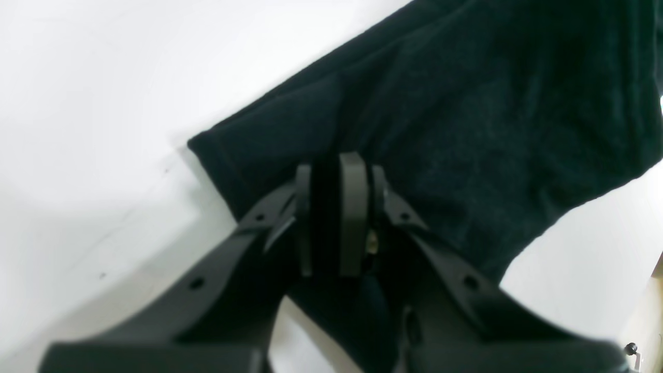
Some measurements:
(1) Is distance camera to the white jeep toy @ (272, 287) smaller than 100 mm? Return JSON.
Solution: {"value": null}
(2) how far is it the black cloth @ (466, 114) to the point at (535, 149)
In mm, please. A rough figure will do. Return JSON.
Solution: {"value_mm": 52}
